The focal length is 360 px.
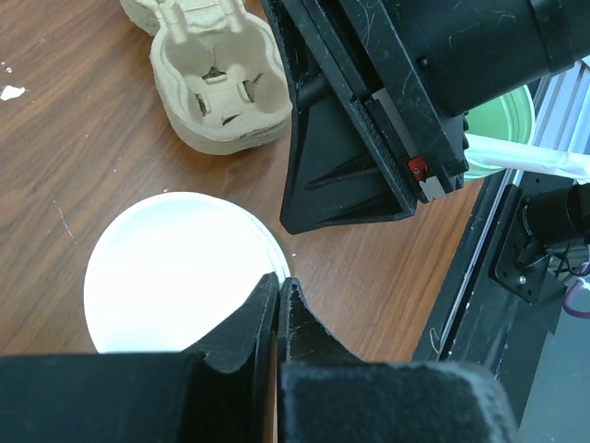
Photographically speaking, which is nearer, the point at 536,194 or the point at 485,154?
the point at 485,154

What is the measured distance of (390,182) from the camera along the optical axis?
0.452ft

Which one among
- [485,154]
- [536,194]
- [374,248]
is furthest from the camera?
[536,194]

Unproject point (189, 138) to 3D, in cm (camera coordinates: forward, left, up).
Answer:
(27.4, 8.5, 6.5)

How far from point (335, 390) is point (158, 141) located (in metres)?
0.334

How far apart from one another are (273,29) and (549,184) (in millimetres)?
478

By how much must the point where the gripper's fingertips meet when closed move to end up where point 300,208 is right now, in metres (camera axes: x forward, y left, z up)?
(0.040, -0.008, 0.033)

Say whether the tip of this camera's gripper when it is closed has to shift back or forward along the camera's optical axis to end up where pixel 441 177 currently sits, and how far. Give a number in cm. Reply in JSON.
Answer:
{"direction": "back", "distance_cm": 2.2}

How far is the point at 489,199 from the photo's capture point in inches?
18.26

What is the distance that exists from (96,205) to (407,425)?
32.6 centimetres

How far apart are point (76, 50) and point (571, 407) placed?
2.096 feet

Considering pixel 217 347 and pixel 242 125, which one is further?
pixel 242 125

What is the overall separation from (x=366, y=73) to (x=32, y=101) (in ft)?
1.008

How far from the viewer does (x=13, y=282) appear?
27.1 centimetres

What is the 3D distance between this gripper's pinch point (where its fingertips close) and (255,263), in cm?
1.5

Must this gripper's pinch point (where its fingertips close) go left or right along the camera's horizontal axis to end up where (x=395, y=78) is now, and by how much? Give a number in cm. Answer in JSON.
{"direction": "right", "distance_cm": 3.8}

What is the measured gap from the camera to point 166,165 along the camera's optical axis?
0.324m

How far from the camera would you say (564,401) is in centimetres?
41.1

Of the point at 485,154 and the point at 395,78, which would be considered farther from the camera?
the point at 485,154

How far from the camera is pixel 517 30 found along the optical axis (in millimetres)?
104

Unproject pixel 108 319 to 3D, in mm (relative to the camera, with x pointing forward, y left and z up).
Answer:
(154, 83, -41)

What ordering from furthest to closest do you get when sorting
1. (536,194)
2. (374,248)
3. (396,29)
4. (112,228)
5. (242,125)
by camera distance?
(536,194) → (374,248) → (242,125) → (112,228) → (396,29)

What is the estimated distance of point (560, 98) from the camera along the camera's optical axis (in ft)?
1.711

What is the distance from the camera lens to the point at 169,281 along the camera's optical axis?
0.534ft

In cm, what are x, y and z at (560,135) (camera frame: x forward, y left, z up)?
(50.6, -37.1, 12.7)

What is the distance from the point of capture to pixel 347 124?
0.150 meters
